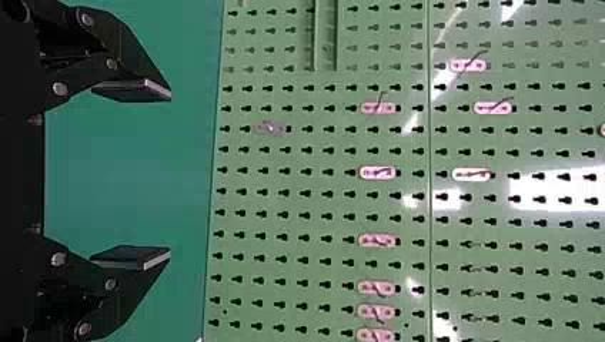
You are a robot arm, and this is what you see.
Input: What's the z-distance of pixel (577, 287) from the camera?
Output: around 61.1 centimeters
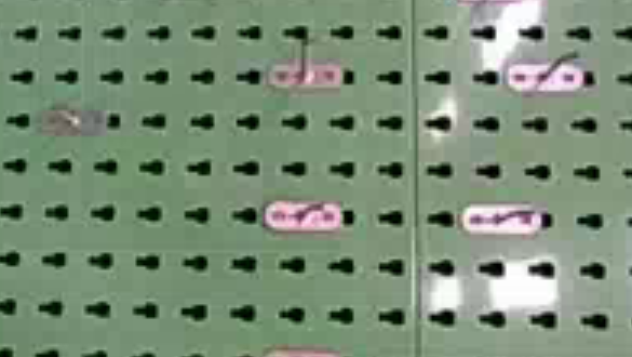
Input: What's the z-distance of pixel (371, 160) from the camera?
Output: around 72.8 centimeters
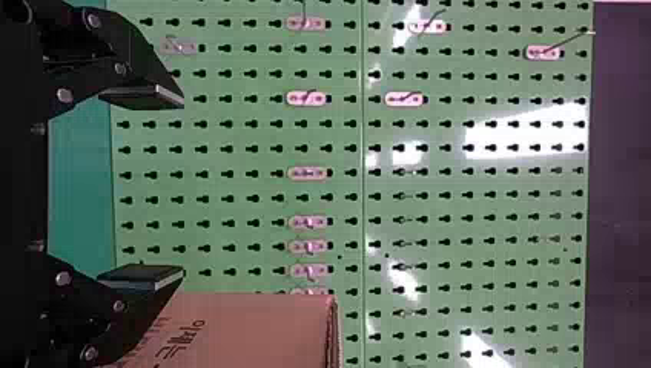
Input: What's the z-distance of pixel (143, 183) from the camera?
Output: around 64.2 centimeters
